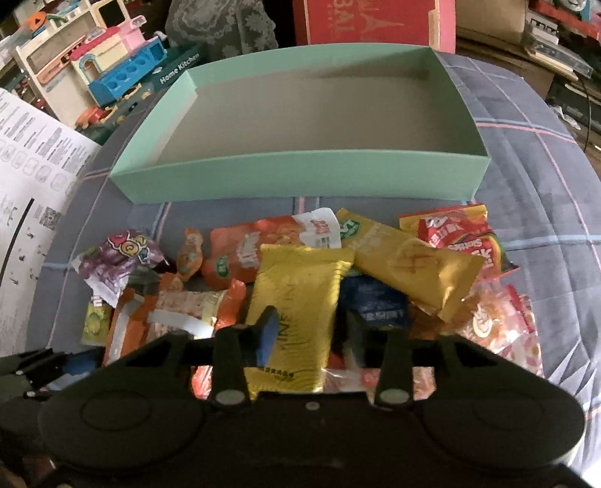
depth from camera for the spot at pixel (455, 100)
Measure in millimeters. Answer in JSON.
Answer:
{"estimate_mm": 239}
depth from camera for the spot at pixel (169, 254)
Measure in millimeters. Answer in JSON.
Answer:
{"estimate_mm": 253}
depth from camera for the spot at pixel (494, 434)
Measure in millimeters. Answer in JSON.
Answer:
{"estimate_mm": 36}
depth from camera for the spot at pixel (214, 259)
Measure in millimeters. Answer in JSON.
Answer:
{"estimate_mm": 227}
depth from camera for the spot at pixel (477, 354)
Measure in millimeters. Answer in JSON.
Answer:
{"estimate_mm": 68}
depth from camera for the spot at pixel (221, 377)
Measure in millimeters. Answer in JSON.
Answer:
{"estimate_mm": 62}
